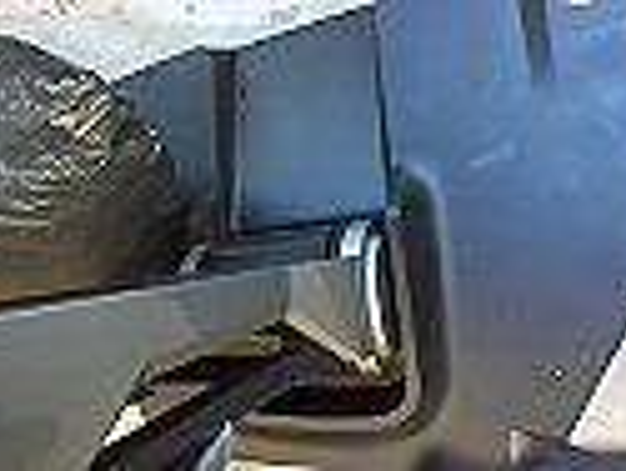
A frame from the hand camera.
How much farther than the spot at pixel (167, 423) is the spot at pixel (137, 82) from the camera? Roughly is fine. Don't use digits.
Three hundred forty-one millimetres.
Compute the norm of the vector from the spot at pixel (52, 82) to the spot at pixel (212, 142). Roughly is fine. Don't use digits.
Two hundred eight millimetres.
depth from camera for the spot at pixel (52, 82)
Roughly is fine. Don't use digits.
Three hundred fourteen millimetres.
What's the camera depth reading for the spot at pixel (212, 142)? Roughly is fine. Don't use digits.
Five hundred ten millimetres.
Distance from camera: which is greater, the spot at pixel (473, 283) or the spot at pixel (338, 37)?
The spot at pixel (338, 37).
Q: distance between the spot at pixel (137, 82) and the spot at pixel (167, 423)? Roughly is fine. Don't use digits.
Four hundred fifty-five millimetres.
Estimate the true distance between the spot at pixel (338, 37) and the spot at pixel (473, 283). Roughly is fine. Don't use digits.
Two hundred eighty-eight millimetres.
